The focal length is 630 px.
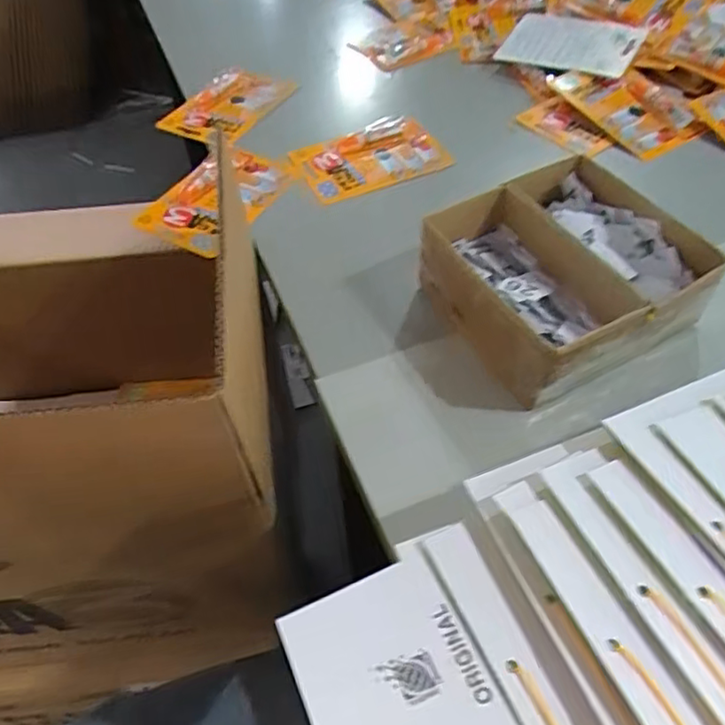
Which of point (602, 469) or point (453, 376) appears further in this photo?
point (453, 376)

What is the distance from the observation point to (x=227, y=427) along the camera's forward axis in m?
0.385

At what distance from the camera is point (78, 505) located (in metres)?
0.450

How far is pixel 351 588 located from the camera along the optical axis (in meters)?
0.343

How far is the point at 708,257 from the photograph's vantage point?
0.463m

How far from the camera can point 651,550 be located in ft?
1.038

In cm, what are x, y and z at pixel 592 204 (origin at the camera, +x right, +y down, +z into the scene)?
(19.6, -13.5, 53.6)

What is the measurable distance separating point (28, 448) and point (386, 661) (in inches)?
9.89

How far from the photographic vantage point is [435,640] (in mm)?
323

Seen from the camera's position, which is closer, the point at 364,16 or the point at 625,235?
the point at 625,235

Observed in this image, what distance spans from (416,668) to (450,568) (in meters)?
0.053

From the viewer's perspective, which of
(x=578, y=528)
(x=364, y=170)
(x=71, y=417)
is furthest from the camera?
(x=364, y=170)

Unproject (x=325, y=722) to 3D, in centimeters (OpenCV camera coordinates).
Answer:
(-1.8, 17.5, 30.6)

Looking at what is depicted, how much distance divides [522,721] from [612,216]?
15.51 inches

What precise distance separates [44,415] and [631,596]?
329 mm

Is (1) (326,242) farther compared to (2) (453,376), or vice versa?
(1) (326,242)

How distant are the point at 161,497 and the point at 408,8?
693 mm

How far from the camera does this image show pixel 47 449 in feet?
1.295

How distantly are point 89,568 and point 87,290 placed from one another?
259 millimetres

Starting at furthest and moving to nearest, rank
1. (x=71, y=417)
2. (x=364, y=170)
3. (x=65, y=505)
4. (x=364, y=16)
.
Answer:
(x=364, y=16)
(x=364, y=170)
(x=65, y=505)
(x=71, y=417)

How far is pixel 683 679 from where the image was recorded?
0.931 feet

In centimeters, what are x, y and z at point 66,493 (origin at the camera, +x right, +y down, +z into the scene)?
(-20.6, 9.1, 43.9)

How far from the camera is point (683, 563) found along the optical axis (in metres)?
0.310
